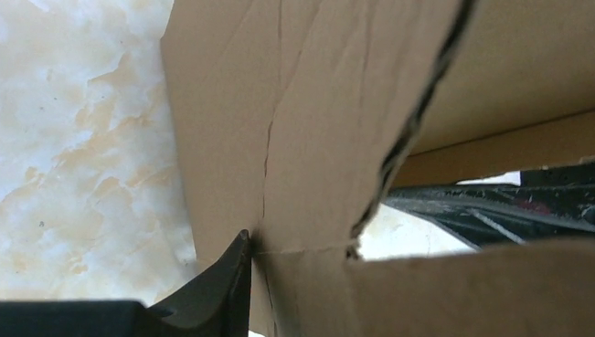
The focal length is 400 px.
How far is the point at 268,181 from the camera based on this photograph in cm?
13.8

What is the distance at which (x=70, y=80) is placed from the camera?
0.672 ft

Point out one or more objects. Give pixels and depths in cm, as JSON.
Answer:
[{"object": "creased panel", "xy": [295, 150], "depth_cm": 12.2}]

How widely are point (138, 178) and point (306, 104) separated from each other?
0.449ft

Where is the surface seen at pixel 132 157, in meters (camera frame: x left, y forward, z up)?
(0.092, 0.216, 0.006)

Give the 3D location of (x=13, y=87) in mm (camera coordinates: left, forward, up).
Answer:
(142, 191, 41)

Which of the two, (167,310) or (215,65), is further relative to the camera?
(215,65)

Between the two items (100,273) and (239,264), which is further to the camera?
(100,273)

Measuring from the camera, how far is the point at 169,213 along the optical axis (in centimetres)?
22.2

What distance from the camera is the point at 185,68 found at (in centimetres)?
20.5

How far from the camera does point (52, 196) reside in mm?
193

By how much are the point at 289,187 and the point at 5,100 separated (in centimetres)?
16.1

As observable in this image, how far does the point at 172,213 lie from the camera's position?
8.79 inches

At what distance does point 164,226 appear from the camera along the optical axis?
220 millimetres

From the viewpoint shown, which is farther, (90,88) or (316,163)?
(90,88)

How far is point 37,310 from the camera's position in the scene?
3.2cm

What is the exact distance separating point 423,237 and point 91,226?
244 mm

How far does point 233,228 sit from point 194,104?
0.228 ft
